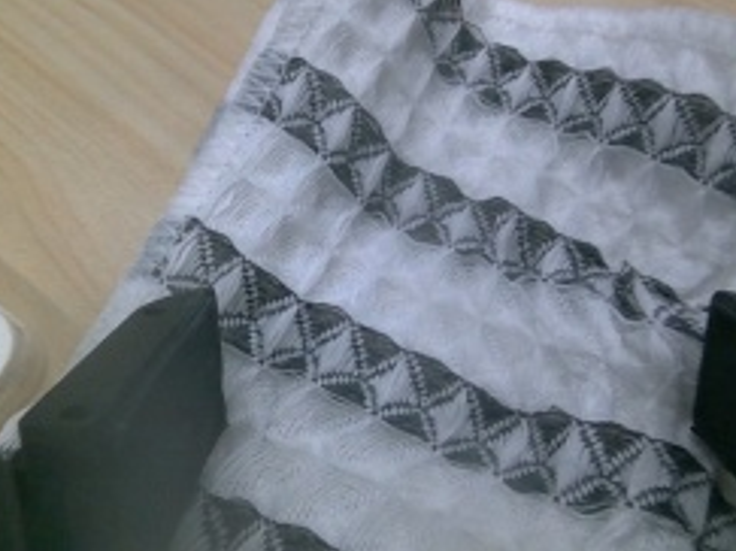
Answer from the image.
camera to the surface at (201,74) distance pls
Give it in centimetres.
15.8
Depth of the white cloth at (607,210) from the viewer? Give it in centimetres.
11.2
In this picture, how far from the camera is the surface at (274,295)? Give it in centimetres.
9.7
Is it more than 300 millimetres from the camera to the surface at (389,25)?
No.
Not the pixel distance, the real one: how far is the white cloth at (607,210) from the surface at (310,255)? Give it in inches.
2.0
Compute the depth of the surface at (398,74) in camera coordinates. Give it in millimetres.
119
